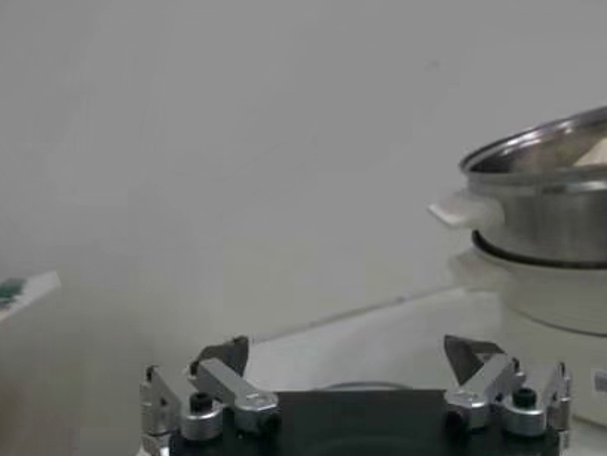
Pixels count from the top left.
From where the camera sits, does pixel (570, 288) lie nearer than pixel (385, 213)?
yes

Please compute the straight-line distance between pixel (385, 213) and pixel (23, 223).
around 53.7 cm

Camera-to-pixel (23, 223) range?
around 73.4 cm

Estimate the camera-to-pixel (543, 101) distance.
around 68.5 cm

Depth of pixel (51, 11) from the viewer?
around 67.0 cm

